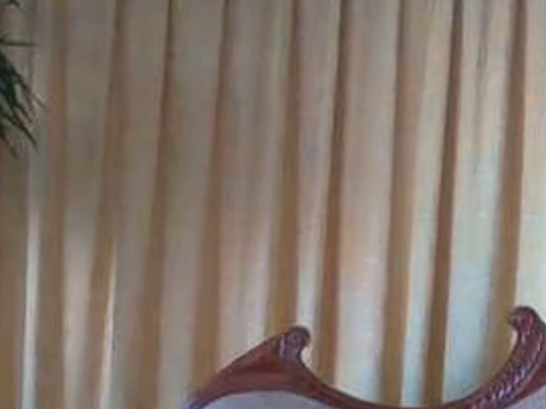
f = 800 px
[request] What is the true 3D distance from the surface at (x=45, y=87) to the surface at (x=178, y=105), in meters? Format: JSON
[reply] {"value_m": 0.42}
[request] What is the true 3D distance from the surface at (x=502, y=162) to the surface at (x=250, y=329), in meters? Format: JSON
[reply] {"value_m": 0.93}
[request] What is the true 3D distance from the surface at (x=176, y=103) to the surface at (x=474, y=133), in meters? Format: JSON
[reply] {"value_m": 0.93}
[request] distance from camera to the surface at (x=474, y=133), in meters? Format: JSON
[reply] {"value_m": 2.48}
